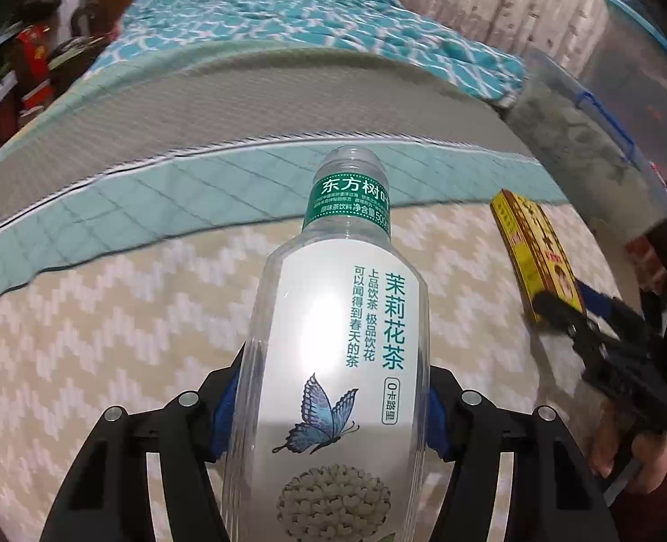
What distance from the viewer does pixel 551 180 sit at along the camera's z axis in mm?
312

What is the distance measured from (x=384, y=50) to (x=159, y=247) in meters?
0.574

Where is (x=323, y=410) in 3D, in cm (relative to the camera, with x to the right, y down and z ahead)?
(-0.2, 3.5, 6.2)

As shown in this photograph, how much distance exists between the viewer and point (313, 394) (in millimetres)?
64

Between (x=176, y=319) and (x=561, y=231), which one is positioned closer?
(x=176, y=319)

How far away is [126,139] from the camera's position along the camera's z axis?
18.8 cm

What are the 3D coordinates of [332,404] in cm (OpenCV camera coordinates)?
(0.0, 3.3, 6.3)

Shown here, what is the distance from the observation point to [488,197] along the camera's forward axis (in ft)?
0.765

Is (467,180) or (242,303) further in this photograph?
(467,180)

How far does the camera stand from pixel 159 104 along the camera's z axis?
0.225m

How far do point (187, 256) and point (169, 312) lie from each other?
0.035 metres

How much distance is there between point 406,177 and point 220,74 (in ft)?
0.942

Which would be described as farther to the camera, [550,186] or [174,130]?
[550,186]

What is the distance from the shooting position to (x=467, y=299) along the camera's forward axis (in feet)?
0.549

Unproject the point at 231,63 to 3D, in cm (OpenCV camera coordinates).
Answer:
(-14.3, -29.4, 28.7)

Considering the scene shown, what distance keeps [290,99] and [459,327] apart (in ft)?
0.893

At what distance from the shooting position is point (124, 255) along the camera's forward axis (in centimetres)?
13.3

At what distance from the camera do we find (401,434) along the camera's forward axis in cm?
6.3

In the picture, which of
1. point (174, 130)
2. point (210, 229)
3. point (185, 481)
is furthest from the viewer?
point (174, 130)

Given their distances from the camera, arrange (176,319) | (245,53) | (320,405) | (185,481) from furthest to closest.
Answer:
(245,53)
(176,319)
(320,405)
(185,481)

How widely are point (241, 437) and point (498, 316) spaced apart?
0.175 m

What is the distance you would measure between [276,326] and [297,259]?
0.84 inches

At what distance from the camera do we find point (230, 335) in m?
0.128
